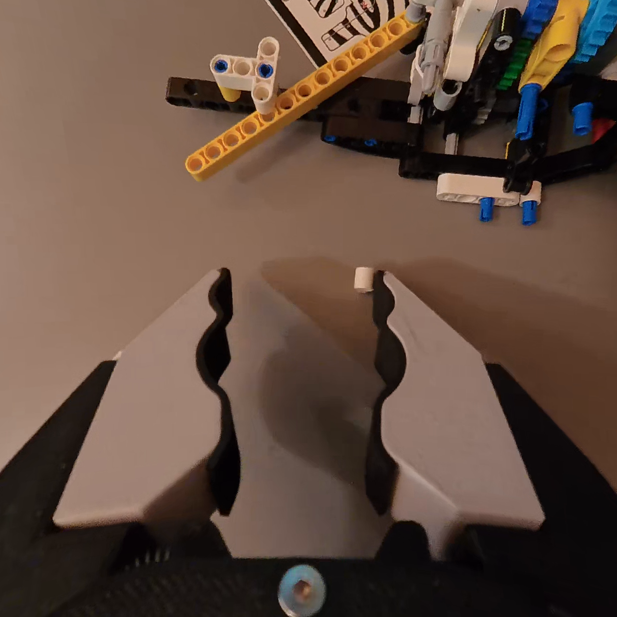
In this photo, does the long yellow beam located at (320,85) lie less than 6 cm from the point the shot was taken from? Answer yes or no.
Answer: no
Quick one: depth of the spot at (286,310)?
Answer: approximately 16.6 cm
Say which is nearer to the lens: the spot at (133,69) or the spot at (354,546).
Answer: the spot at (354,546)
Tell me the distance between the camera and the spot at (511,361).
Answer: approximately 15.8 cm
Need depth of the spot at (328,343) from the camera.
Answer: approximately 16.4 cm
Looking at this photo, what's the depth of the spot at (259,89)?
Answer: approximately 14.3 cm
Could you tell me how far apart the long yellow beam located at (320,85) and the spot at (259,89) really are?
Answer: approximately 2.3 cm
